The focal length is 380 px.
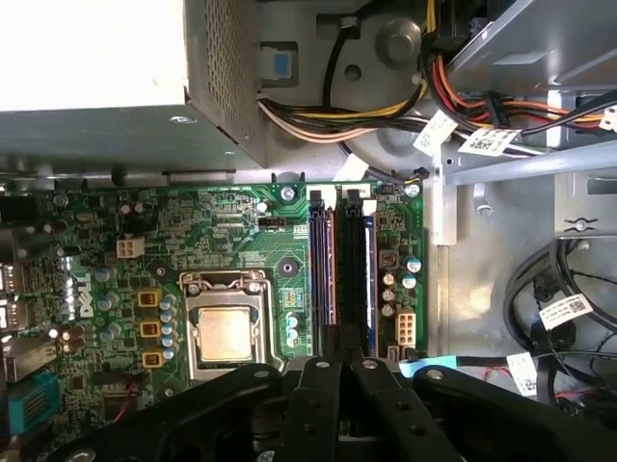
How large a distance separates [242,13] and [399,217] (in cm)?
13.3

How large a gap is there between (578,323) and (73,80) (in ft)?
0.940

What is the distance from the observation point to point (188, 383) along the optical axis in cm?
23.0

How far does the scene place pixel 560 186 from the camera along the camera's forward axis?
181mm

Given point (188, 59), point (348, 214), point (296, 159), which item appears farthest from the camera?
point (296, 159)

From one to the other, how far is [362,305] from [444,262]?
0.069 metres

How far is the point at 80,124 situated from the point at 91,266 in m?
0.157

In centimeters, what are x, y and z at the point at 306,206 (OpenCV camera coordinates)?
(-0.2, -1.7, 22.3)

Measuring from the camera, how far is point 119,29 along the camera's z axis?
0.251 feet

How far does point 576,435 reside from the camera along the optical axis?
0.079m

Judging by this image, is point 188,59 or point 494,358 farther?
point 494,358

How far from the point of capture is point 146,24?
0.250 feet

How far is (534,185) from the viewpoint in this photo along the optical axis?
0.240 meters

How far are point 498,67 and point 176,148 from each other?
5.79 inches

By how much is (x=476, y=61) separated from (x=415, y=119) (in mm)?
59

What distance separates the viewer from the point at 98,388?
0.231m

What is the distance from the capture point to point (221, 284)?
0.728 ft

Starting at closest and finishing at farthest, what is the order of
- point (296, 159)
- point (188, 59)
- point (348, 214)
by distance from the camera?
1. point (188, 59)
2. point (348, 214)
3. point (296, 159)

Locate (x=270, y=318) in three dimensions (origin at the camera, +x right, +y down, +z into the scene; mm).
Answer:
(-23, 49, 224)

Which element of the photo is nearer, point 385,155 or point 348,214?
point 348,214

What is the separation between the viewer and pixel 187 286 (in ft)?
0.736

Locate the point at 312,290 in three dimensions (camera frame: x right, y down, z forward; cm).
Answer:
(0.2, 3.2, 22.0)

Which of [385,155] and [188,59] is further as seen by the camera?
[385,155]
